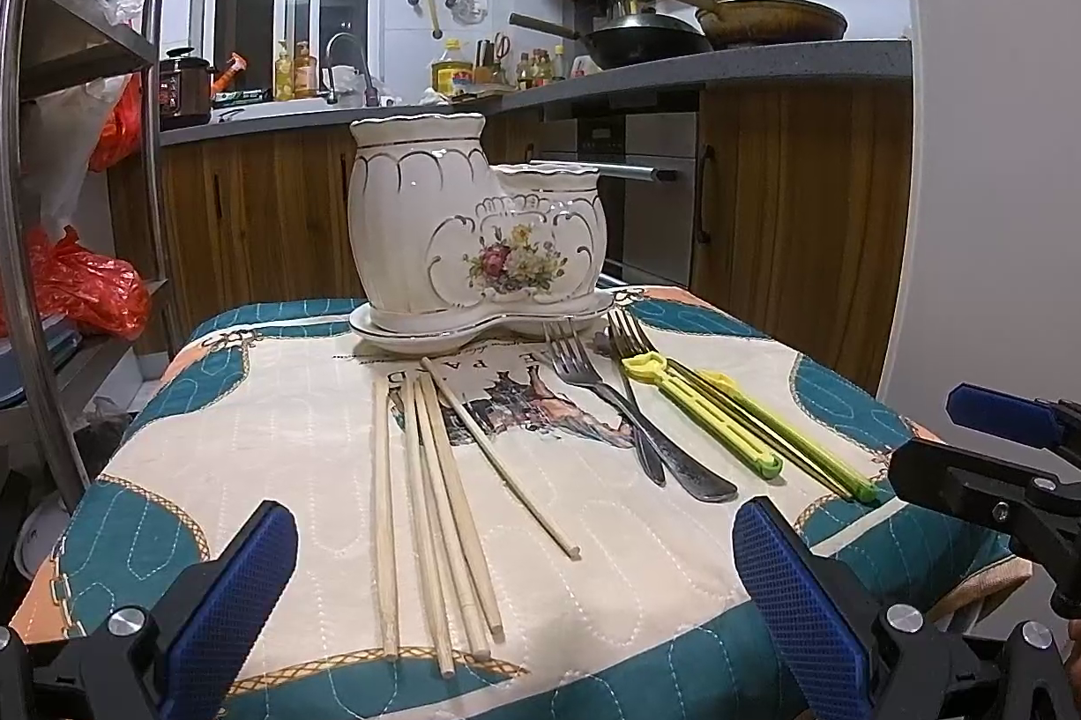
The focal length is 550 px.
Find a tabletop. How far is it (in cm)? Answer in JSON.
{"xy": [304, 706], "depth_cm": 11.8}
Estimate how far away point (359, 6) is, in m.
1.927
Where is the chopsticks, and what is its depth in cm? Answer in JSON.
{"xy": [437, 511], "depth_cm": 19.7}
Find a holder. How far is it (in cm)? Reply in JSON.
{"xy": [473, 220], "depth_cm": 31.0}
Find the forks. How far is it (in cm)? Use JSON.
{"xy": [671, 454], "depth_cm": 23.1}
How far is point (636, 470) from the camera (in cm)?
22.1
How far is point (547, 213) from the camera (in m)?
0.329
